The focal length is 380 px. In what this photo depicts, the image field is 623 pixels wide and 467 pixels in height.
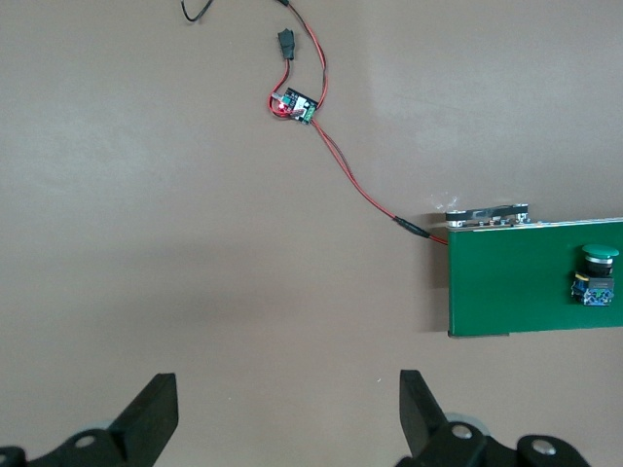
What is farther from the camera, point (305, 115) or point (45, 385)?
point (45, 385)

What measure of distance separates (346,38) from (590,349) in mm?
611

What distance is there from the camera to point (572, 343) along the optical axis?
0.595 m

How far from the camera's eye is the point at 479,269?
51.1cm

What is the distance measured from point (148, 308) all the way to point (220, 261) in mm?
144

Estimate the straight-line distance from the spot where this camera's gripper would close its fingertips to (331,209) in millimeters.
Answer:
421

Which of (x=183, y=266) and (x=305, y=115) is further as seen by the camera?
(x=183, y=266)

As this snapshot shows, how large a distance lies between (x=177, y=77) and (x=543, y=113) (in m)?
0.532

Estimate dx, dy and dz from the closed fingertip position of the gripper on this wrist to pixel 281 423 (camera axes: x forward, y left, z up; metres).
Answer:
(0.467, 0.045, -0.251)

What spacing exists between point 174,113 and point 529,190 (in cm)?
53.7

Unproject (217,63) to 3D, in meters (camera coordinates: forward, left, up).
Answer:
(0.539, 0.139, 0.250)

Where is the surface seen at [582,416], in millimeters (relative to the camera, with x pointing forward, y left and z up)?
(614, -440, -294)

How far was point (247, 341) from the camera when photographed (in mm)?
608

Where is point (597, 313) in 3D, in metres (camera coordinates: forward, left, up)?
(0.512, -0.387, -0.104)

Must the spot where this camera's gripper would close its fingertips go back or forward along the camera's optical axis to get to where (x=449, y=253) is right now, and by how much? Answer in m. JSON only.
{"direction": "forward", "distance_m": 0.350}

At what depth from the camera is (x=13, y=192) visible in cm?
57.8

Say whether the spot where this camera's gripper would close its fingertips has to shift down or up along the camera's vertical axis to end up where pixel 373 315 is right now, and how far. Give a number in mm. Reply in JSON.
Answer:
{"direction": "down", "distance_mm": 61}

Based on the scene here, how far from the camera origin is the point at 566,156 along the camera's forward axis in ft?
1.800

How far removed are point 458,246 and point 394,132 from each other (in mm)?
188

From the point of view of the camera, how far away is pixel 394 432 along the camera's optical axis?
62.9 centimetres

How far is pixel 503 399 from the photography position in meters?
0.614

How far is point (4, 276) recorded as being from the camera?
600 mm

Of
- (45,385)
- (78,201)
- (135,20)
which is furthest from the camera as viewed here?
(45,385)

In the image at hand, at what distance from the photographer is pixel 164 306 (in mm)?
602

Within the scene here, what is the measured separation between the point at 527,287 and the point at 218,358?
0.477 meters

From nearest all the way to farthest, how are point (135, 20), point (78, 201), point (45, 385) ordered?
point (135, 20) < point (78, 201) < point (45, 385)

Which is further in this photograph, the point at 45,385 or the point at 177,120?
the point at 45,385
